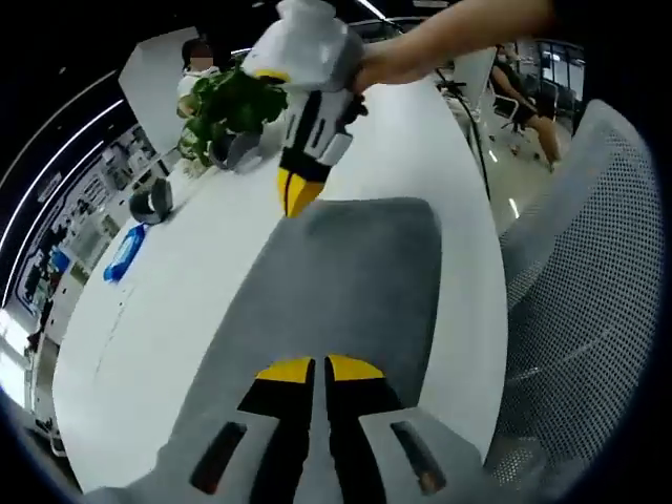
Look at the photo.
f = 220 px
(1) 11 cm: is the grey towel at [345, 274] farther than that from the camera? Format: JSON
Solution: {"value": true}
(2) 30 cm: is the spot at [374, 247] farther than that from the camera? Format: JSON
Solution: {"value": false}
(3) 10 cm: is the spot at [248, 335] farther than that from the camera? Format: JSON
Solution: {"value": true}
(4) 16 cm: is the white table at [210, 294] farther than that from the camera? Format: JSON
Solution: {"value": true}
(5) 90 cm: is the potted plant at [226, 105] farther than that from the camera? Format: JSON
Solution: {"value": false}
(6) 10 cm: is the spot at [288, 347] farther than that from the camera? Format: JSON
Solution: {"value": true}
